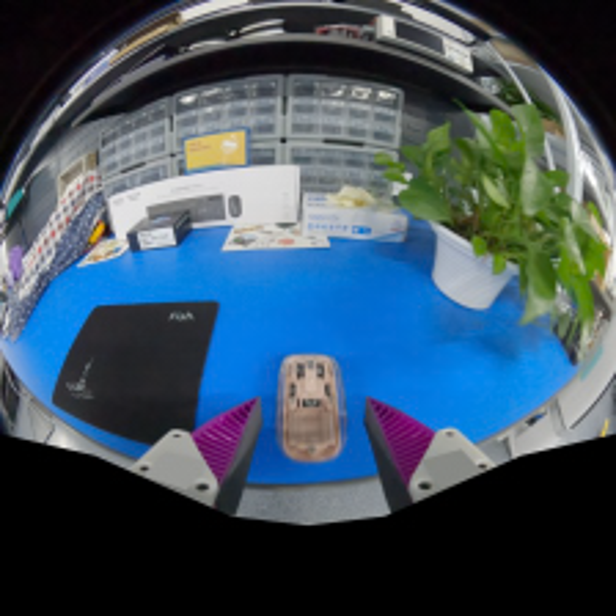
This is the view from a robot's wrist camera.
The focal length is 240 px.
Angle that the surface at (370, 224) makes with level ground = 89°
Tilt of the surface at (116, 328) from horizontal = 1°
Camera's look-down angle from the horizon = 41°
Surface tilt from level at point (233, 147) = 89°
